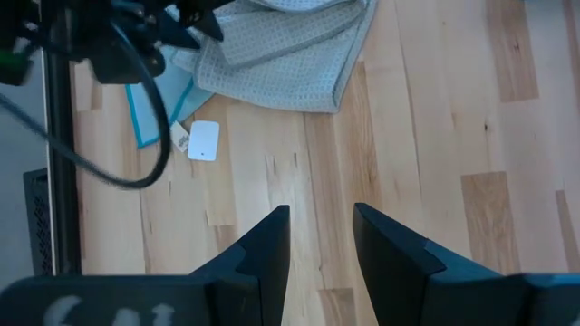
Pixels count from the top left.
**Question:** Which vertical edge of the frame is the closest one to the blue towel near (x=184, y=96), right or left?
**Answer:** left

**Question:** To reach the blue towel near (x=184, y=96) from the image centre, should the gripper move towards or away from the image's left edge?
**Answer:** towards

